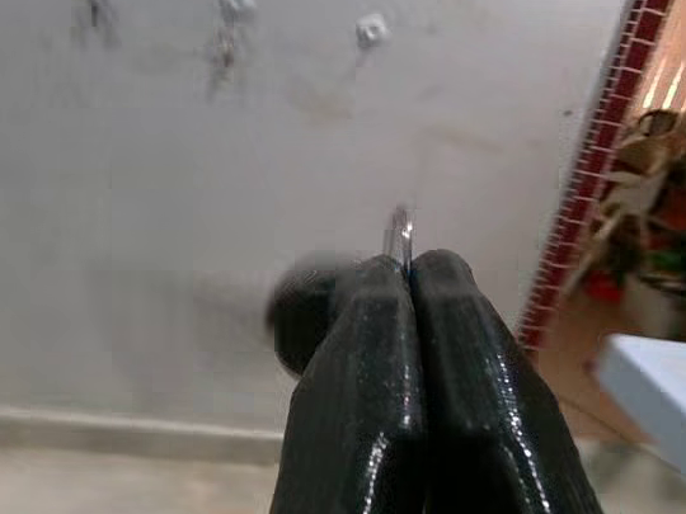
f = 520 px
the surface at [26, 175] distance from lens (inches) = 36.3
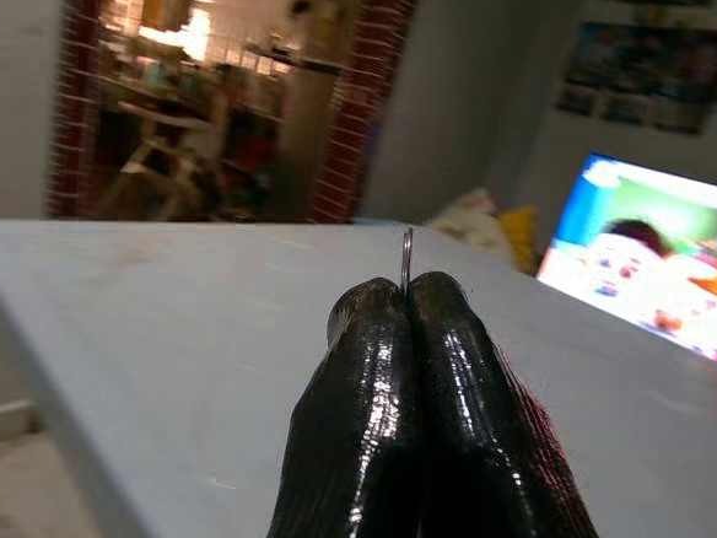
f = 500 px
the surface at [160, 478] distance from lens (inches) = 9.0
